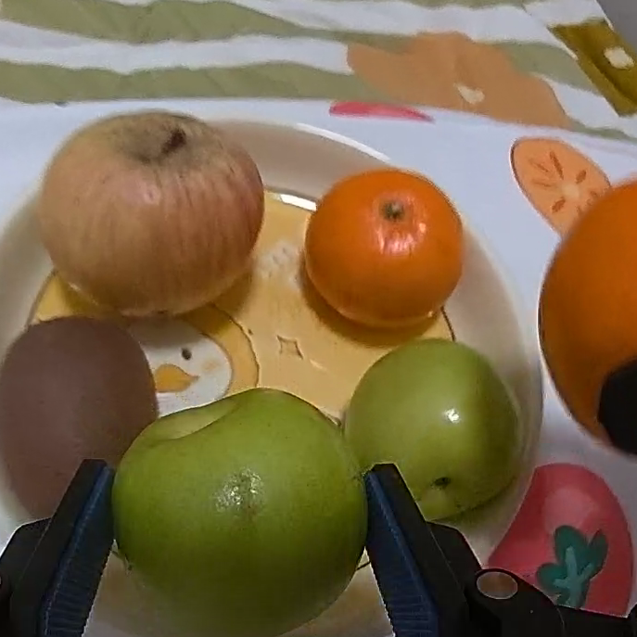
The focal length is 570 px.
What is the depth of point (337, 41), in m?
0.62
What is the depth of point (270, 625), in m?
0.10
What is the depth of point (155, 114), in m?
0.18
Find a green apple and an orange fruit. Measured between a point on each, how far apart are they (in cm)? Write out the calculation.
Green apple: pixel (241, 503), depth ~ 9.5 cm
Orange fruit: pixel (385, 239), depth ~ 18.3 cm
Difference in the image plane ~ 7.6 cm
Depth difference = 18.3 - 9.5 = 8.8 cm
Distance = sqrt(difference in the image plane**2 + depth difference**2) = sqrt(7.6**2 + 8.8**2) = 11.6 cm
